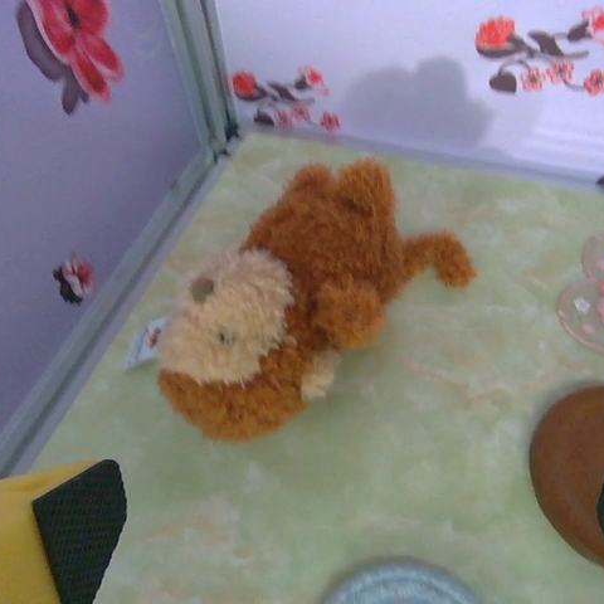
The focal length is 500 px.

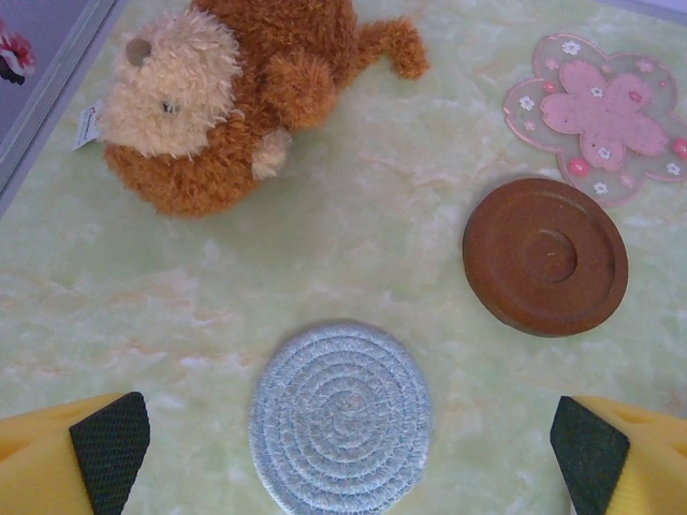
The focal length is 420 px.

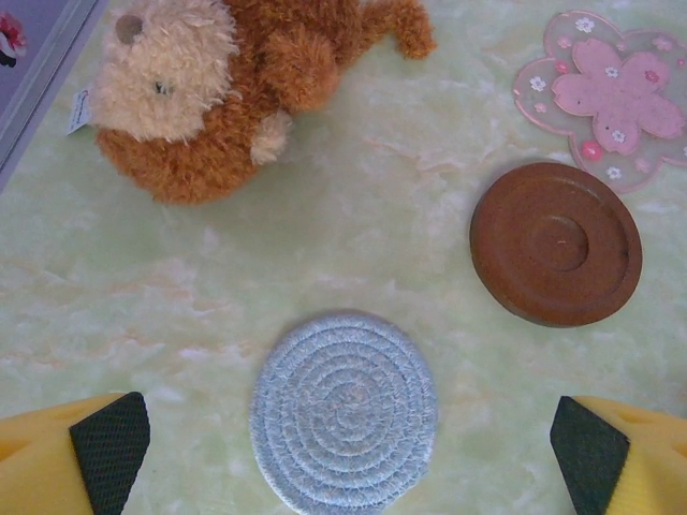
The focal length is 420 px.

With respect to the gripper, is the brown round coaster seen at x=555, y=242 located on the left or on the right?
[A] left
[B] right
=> B
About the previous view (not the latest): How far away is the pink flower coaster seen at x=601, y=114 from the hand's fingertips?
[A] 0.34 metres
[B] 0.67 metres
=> A
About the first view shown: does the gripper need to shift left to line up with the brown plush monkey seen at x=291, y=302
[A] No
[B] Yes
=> B
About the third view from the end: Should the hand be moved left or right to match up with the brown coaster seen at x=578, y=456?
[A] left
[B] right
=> B
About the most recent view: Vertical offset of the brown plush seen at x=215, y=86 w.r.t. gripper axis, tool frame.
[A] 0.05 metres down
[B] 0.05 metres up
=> B
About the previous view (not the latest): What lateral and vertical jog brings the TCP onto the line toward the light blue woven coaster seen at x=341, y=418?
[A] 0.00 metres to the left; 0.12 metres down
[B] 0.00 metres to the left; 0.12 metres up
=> A
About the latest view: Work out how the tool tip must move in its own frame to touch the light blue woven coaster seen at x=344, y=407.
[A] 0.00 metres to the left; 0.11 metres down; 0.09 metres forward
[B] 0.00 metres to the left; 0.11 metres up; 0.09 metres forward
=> A
